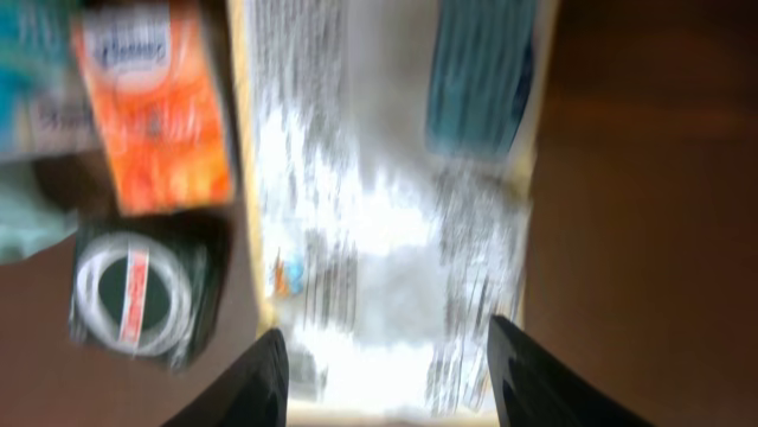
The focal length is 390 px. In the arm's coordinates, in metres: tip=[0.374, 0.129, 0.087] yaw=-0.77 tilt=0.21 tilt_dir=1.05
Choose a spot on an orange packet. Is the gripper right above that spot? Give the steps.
Orange packet: at (146, 69)
Going straight down, the gripper lands at: (383, 267)
Offset right in the picture ≈ -0.093 m
Offset up in the picture ≈ 0.076 m
Picture right, in the arm's axes = (cos(yaw), sin(yaw)) = (cos(-0.77), sin(-0.77)) = (0.718, -0.696)
Picture up, in the arm's axes = (-sin(yaw), cos(yaw)) = (0.696, 0.718)
Move = offset right * picture right + offset up * picture up = -0.093 * (0.718, -0.696) + 0.076 * (0.696, 0.718) = (-0.014, 0.119) m
New position = tip + move = (0.374, 0.129) + (-0.014, 0.119) = (0.360, 0.248) m
Distance to move = sqrt((-0.014)^2 + 0.119^2) = 0.120 m
Lined up (within 0.02 m)? 0.120 >= 0.02, so no
